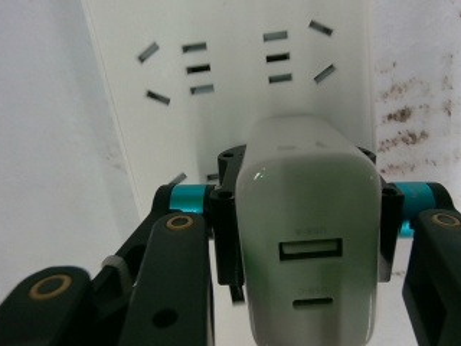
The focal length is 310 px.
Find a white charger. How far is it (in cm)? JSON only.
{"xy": [309, 238], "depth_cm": 6.7}
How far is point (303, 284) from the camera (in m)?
0.07
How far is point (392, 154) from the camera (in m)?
0.14
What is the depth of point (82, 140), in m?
0.13
